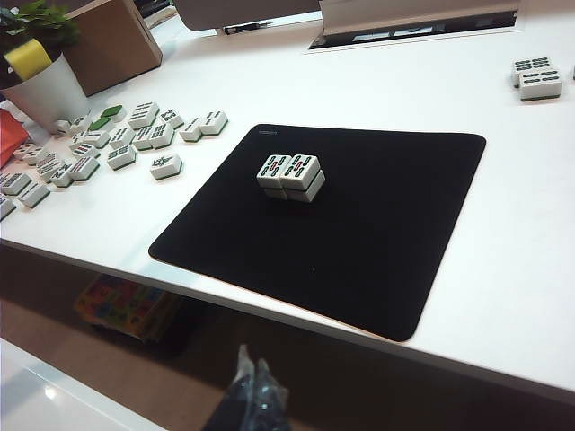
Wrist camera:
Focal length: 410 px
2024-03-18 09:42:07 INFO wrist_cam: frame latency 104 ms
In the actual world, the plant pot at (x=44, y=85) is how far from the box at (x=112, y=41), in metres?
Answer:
~0.204 metres.
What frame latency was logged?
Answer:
104 ms
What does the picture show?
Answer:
A white table holds a black mat with a small stack of mahjong tiles on it, with more tiles scattered to the left and a few at the right, and a potted plant in the top left corner.
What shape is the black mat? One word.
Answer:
Rectangular
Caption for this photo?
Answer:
Mahjong tiles on a white table
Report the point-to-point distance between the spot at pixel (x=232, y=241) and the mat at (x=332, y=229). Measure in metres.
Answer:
~0.130 metres.
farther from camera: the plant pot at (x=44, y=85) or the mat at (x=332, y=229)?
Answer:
The plant pot.
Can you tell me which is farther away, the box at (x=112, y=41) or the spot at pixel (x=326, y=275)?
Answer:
The box at (x=112, y=41).
